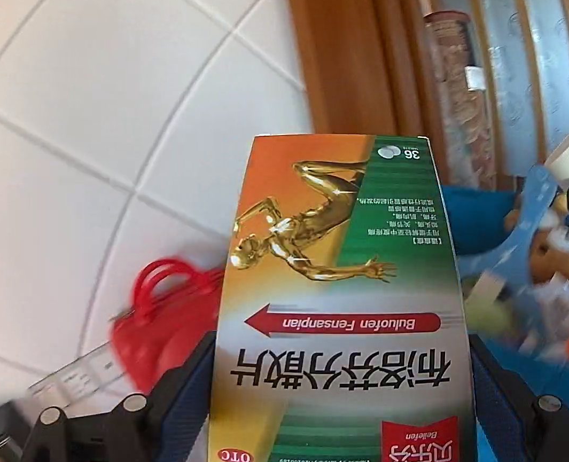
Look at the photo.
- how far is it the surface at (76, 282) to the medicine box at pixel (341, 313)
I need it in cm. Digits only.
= 61.2
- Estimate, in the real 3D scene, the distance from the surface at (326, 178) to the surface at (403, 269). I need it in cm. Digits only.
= 5.1
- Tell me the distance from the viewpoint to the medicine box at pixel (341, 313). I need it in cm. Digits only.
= 10.2
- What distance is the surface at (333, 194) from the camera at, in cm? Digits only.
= 12.9
